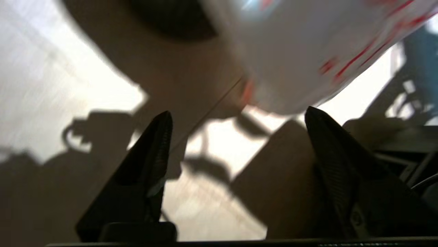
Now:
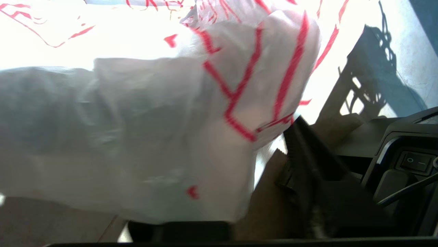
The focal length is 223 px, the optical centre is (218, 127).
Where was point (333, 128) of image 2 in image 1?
[375, 128]
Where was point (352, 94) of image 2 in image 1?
[403, 98]
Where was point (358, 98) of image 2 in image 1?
[408, 104]
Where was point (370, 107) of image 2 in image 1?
[418, 115]
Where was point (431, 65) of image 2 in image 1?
out of view
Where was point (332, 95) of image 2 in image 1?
[380, 95]
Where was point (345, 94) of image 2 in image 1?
[394, 97]
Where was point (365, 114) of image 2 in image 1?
[411, 121]
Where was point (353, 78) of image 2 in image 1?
[408, 81]
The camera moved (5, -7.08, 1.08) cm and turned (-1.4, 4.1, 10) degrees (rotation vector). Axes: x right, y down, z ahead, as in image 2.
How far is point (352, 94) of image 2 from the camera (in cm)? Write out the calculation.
Match in image 1: (403, 98)
Lens distortion: small
Corrected for the turn = (403, 98) rotated by (1.4, -4.1, -10) degrees = (371, 65)
Parallax in y = 65 - 94 = -29 px
Pixels from centre = 65 - 127 = -62 px
Depth = (focal length × move down - pixels from centre × move ahead) / parallax = (223 × (-7.08) - (-62) × 1.08) / (-29) = (-1578.84 - (-66.96)) / (-29) = -1511.88 / (-29) = 52.1 cm
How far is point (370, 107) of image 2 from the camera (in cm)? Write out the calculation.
Match in image 1: (418, 115)
Lens distortion: small
Corrected for the turn = (418, 115) rotated by (1.4, -4.1, -10) degrees = (386, 79)
Parallax in y = 79 - 107 = -28 px
Pixels from centre = 79 - 127 = -48 px
Depth = (focal length × move down - pixels from centre × move ahead) / parallax = (223 × (-7.08) - (-48) × 1.08) / (-28) = (-1578.84 - (-51.84)) / (-28) = -1527 / (-28) = 54.5 cm
